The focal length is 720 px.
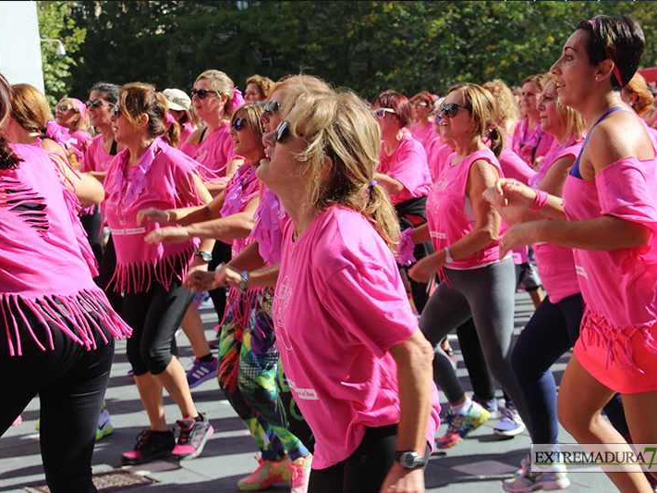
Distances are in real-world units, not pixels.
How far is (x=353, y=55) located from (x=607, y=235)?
81.8 feet

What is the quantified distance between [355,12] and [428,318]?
23823 mm

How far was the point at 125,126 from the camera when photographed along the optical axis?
4253 millimetres

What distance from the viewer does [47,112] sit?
11.8 feet

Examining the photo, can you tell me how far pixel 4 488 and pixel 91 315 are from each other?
5.44ft

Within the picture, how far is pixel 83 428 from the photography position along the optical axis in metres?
2.58

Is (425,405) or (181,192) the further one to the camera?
(181,192)

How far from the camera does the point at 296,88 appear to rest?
7.72 ft

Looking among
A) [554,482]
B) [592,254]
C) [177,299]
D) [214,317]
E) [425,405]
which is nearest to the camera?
[425,405]

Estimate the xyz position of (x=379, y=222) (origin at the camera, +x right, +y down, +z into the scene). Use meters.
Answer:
(0.14, -0.07, 2.05)

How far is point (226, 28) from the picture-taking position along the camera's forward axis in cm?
2822

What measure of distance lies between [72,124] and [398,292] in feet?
21.0

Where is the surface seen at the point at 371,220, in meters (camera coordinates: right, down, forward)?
(0.12, -0.07, 2.03)

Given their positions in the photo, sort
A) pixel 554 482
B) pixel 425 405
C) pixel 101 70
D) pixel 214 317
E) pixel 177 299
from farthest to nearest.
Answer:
pixel 101 70, pixel 214 317, pixel 177 299, pixel 554 482, pixel 425 405

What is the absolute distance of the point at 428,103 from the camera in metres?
8.41

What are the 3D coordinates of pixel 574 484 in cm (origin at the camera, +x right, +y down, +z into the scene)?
(117, 113, 342)

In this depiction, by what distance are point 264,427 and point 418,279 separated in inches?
41.4

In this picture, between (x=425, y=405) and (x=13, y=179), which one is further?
(x=13, y=179)

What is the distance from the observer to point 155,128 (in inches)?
171

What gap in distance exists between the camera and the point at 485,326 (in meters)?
3.70

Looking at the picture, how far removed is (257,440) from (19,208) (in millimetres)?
1729

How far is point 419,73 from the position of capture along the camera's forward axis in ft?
80.1

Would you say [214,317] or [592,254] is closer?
[592,254]
